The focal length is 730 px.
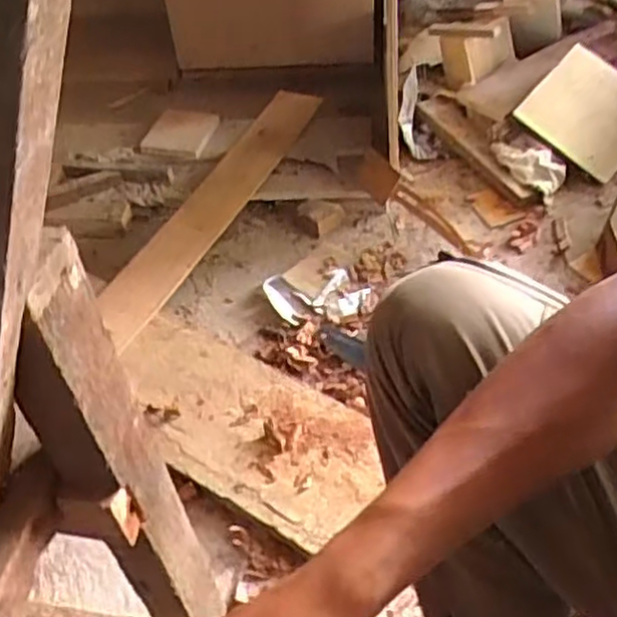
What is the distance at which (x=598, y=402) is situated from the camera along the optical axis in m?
0.403

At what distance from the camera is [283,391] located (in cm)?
98.4

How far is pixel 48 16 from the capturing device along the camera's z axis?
0.868 feet

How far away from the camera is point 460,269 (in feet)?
1.683

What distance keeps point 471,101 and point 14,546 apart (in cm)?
116.5

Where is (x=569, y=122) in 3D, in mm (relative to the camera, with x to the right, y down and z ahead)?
(467, -332, 1305)

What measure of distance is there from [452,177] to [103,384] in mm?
965

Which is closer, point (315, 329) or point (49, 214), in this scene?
point (315, 329)

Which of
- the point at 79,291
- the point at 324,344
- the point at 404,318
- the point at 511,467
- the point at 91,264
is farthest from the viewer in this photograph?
the point at 91,264

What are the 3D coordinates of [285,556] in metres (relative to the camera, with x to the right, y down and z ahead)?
(-0.027, 0.289, 0.857)

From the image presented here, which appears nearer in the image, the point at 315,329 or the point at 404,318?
the point at 404,318

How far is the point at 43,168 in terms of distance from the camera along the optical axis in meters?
0.328

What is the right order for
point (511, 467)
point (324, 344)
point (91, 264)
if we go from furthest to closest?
point (91, 264)
point (324, 344)
point (511, 467)

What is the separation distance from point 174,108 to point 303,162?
0.277 m

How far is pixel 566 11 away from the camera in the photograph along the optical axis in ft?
4.630

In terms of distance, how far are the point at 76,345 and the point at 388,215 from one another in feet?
2.856

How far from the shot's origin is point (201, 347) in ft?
3.443

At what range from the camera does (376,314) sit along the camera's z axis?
49.1cm

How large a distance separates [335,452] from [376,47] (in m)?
1.025

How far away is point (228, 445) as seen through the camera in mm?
934

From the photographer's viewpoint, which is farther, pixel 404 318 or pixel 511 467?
pixel 404 318

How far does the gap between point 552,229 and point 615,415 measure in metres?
0.848

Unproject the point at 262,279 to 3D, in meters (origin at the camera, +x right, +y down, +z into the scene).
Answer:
(-0.075, -0.047, 1.194)
